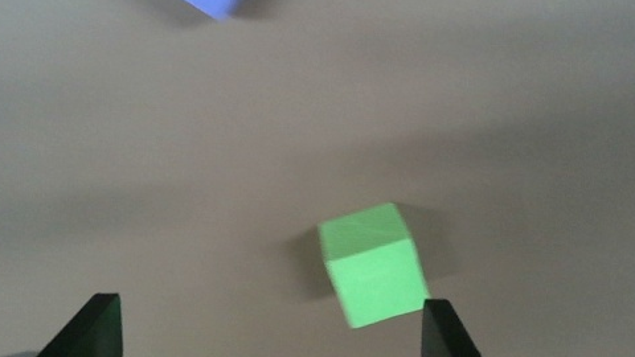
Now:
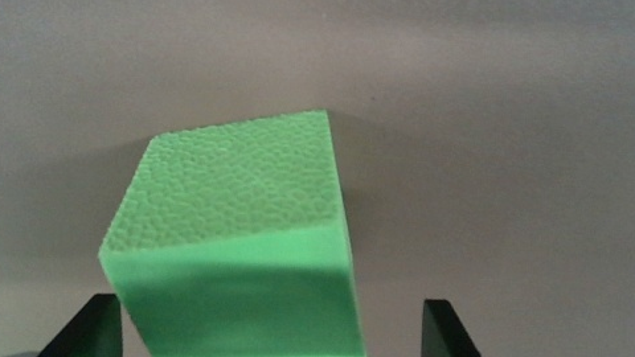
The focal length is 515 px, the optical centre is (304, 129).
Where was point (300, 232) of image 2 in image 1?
[393, 241]
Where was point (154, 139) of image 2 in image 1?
[318, 223]
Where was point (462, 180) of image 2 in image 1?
[452, 223]
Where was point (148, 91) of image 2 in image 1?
[314, 203]
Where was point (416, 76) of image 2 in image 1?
[423, 180]
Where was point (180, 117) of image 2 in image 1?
[328, 212]
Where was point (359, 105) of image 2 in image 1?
[401, 196]
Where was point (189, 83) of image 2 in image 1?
[331, 197]
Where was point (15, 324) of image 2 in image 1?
[246, 331]
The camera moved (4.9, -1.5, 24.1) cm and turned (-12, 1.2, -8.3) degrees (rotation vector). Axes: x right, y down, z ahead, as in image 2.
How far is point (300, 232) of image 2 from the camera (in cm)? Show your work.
In image 1: (393, 241)
Lens distortion: small
Without the rotation = (393, 241) rotated by (12, -1.2, 8.3) degrees = (371, 142)
Disparity in y = 142 - 232 = -90 px
Pixels from centre = 142 - 129 = 13 px
Depth = (focal length × move down - pixels from centre × move ahead) / disparity = (515 × (-1.5) - 13 × 24.1) / (-90) = (-772.5 - 313.3) / (-90) = -1085.8 / (-90) = 12.1 cm
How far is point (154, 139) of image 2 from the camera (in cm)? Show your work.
In image 1: (318, 223)
Lens distortion: small
Without the rotation = (318, 223) rotated by (12, -1.2, 8.3) degrees = (301, 115)
Disparity in x = 301 - 154 = 147 px
Pixels from centre = 301 - 304 = -3 px
Depth = (focal length × move right - pixels from centre × move ahead) / disparity = (515 × 4.9 - (-3) × 24.1) / 147 = (2523.5 - (-72.3)) / 147 = 2595.8 / 147 = 17.7 cm
